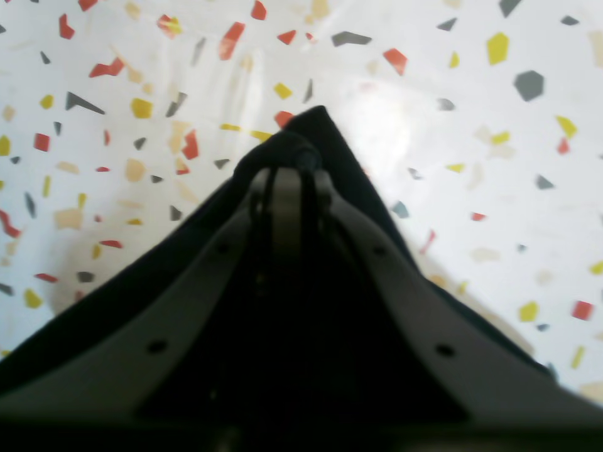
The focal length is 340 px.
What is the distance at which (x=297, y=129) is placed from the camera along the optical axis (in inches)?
7.04

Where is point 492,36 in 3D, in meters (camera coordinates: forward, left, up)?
(0.166, -0.092, 0.091)

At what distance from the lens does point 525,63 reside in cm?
16.5

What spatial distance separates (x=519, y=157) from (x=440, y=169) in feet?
0.12

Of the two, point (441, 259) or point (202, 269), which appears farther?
point (441, 259)

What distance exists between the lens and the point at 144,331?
0.06m

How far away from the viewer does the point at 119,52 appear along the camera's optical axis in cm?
18.6

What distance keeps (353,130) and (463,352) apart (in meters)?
0.14

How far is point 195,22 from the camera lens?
0.18 meters

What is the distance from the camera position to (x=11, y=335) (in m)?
0.22

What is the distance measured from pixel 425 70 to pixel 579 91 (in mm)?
73

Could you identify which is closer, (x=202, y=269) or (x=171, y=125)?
(x=202, y=269)

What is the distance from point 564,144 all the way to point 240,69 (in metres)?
0.17

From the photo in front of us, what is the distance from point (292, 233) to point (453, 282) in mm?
124

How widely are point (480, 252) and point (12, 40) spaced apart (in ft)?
0.93

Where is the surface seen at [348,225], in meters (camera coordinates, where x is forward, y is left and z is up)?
(0.093, -0.013, 0.000)

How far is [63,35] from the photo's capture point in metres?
0.19

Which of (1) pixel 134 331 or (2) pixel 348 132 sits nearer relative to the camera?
(1) pixel 134 331

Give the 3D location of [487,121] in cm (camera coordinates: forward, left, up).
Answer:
(17.1, -9.2, 5.2)

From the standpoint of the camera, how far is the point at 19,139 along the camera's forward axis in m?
0.20

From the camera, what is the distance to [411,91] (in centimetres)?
17.3
